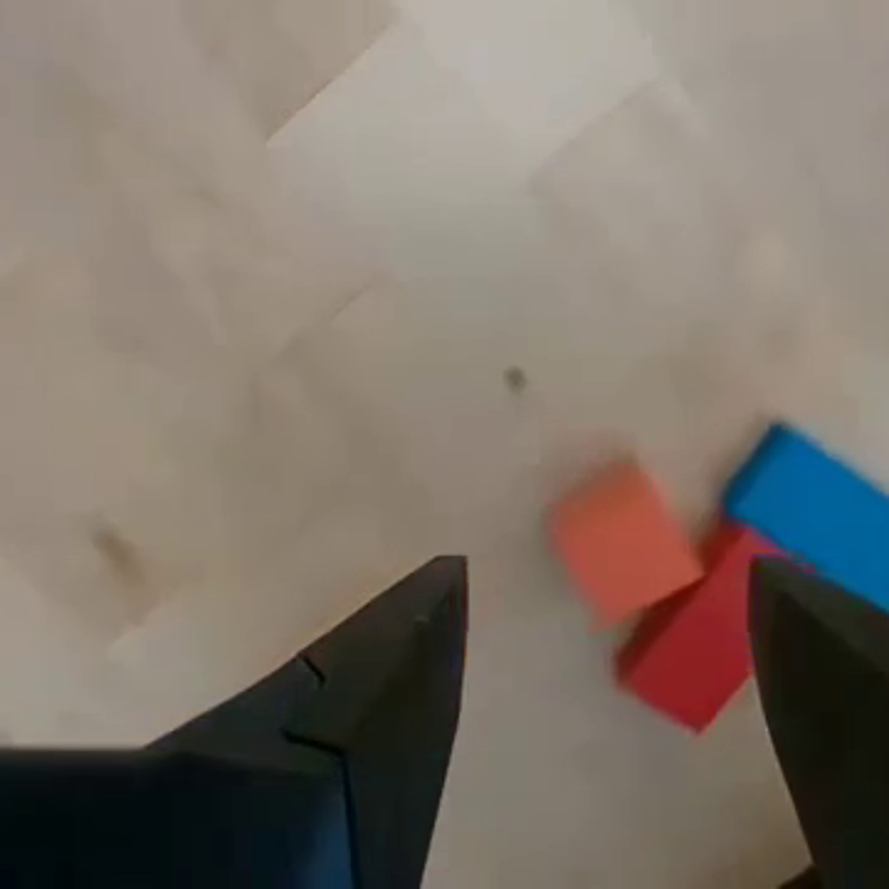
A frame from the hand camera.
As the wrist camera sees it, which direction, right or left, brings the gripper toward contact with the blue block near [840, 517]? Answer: right
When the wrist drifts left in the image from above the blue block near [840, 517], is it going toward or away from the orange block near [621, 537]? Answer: toward
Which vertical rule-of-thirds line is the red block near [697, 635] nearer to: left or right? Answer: right
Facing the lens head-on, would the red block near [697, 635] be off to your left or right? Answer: left
